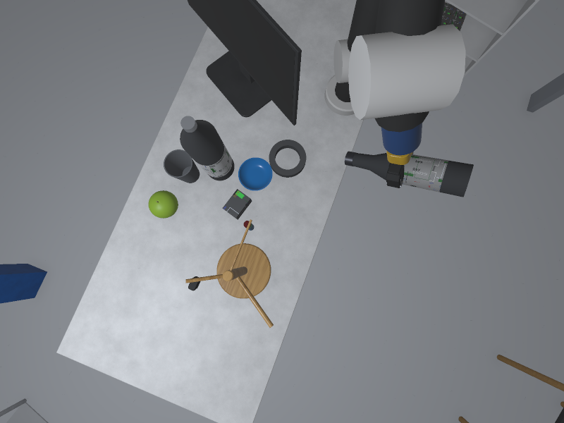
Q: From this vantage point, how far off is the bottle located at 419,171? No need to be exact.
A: I'd estimate 22 inches.
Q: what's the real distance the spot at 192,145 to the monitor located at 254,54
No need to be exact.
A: They're about 11 inches apart.
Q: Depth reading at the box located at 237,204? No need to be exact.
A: That's 34 inches.
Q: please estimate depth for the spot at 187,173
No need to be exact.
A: The camera is 32 inches from the spot at 187,173.
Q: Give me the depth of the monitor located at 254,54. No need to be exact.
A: Maybe 29 inches.
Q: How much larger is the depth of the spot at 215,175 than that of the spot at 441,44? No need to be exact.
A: The gap is 21 inches.
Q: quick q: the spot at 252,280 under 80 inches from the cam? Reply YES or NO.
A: YES
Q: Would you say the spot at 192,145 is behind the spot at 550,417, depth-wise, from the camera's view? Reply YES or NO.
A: NO
